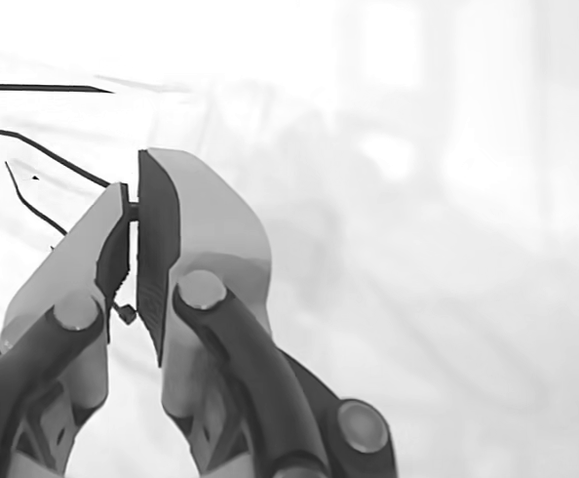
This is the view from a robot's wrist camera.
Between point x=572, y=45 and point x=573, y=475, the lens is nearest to point x=572, y=45.
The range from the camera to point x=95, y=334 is 3.0 inches.
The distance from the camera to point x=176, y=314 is 3.1 inches.
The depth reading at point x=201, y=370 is 3.2 inches.
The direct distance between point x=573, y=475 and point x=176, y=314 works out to 6.3 inches.
